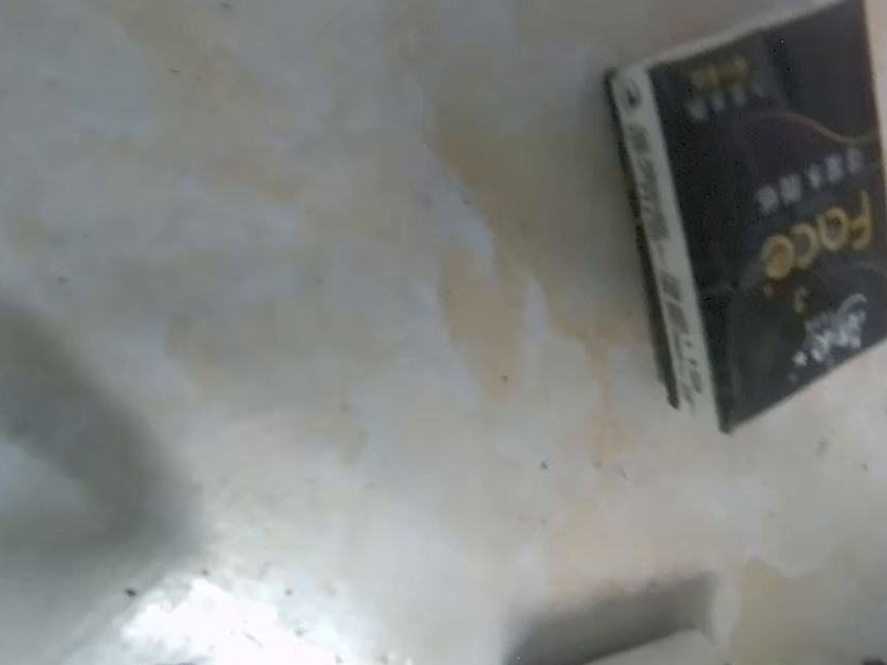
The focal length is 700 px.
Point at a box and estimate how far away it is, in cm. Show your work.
Position in the image: (746, 114)
Endpoints: (731, 30), (800, 388)
Apparent span = √((800 - 731)² + (388 - 30)²) = 365 px
True span ≈ 6.2 cm
Depth = focal length × true span / apparent span = 700 × 6.2 / 365 = 11.9 cm
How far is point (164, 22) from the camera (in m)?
0.097
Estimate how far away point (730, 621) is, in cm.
17.2
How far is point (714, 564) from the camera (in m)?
0.166
